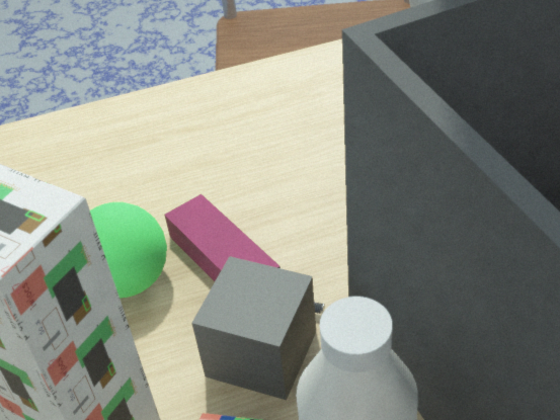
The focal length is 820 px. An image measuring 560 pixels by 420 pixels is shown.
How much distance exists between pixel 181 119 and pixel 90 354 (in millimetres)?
353

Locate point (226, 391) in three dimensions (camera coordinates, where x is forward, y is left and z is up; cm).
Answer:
(52.2, 3.4, -11.5)

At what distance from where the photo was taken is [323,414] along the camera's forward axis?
35.7 centimetres

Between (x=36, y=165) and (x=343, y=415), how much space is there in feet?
1.430

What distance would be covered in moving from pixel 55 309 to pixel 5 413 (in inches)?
4.65

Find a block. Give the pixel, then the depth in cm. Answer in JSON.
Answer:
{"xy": [256, 327], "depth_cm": 48.6}

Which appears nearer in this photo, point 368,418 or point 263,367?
point 368,418

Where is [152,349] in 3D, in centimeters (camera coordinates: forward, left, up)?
(55.0, 8.5, -9.4)

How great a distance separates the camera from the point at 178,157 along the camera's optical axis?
69.2 centimetres

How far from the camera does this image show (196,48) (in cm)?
251.1

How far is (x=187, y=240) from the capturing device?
1.944 feet

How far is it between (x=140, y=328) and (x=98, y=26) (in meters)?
2.230

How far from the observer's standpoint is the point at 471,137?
34.3cm

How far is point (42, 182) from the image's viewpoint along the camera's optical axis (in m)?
0.377

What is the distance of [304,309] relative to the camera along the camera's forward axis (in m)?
0.509

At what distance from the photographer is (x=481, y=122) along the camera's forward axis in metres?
0.480
